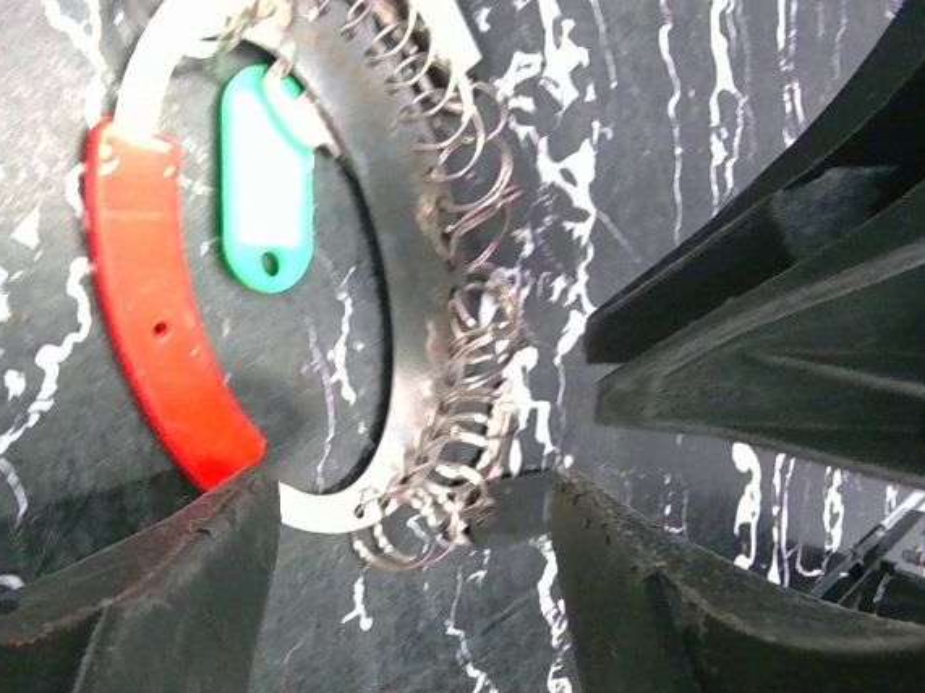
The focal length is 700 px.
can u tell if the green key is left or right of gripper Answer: Left
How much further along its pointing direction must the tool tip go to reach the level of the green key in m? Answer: About 0.055m
